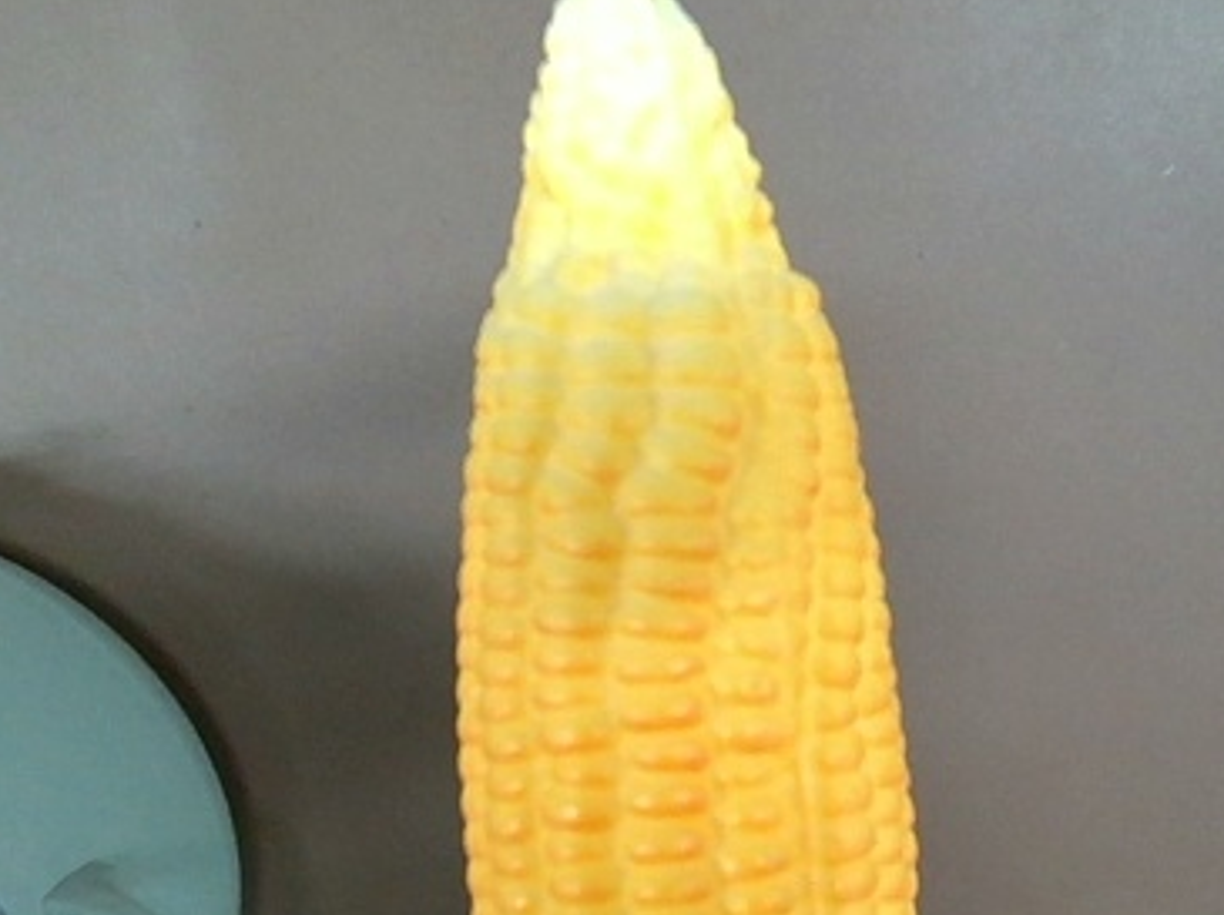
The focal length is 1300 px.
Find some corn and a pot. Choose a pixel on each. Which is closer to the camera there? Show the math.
Corn: pixel (675, 668), depth ≈ 11.7 cm
Pot: pixel (25, 842), depth ≈ 36.1 cm
Comparison: 11.7 < 36.1
Closer: corn
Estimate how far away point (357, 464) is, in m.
0.441
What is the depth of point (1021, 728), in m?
0.459
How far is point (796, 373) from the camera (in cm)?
12.1
